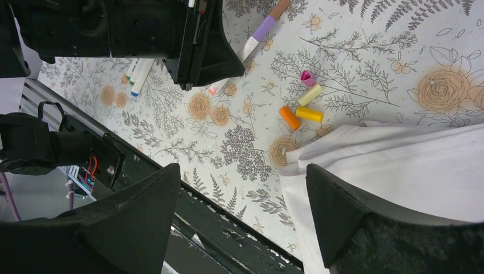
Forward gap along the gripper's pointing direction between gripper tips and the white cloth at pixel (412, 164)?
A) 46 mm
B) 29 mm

A)

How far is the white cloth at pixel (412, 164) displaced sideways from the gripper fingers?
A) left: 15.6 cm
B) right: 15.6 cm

B)

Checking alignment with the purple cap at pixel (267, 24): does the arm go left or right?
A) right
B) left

A)

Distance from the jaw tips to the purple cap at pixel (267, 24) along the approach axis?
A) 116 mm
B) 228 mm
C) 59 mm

B)

